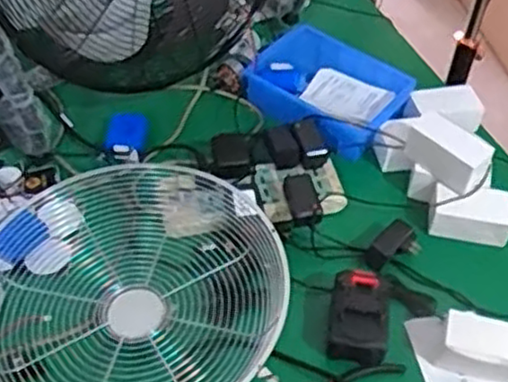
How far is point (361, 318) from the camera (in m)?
0.883
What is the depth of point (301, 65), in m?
1.169
